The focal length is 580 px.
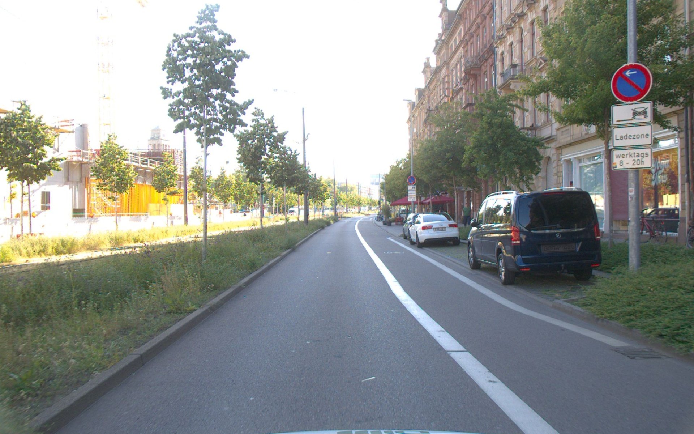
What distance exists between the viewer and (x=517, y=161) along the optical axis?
23608 mm

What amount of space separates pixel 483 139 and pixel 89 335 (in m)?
19.6

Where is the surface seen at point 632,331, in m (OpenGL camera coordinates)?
(3.55, -1.43, -7.42)

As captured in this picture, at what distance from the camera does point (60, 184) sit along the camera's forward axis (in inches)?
2396

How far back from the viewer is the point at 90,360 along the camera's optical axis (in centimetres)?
534

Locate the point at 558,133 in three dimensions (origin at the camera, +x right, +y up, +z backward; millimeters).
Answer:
(10780, 3962, -30597)

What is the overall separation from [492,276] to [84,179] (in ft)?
203

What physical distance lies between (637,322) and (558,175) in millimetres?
24516

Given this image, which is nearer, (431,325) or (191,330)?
(191,330)

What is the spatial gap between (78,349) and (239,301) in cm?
388

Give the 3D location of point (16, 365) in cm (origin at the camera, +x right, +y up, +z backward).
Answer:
(-284, -122, -494)

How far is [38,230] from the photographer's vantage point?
83.0 ft

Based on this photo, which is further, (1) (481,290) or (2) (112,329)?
(1) (481,290)

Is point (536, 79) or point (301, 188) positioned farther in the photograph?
point (301, 188)

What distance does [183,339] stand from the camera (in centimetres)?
670

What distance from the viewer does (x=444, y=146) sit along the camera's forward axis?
107 feet

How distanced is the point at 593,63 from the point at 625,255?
13.3 ft

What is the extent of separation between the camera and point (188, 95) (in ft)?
43.9

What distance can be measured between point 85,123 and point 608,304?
67402mm

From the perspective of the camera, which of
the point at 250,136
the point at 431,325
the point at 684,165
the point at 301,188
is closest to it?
the point at 431,325

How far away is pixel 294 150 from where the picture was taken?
34.0 metres

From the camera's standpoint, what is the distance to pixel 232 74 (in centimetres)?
1491

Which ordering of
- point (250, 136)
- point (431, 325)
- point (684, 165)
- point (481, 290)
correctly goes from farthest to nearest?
point (250, 136)
point (684, 165)
point (481, 290)
point (431, 325)
